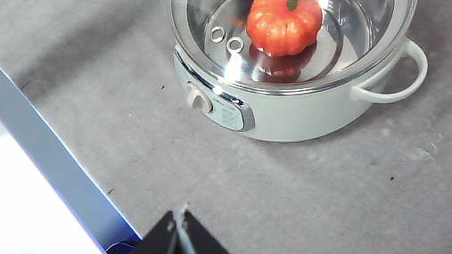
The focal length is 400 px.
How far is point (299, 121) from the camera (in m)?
0.41
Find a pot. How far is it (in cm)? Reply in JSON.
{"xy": [306, 109], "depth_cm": 38.7}
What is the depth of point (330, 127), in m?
0.43
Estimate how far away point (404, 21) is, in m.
0.36
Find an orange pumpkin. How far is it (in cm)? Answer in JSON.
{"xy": [284, 22], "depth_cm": 42.6}
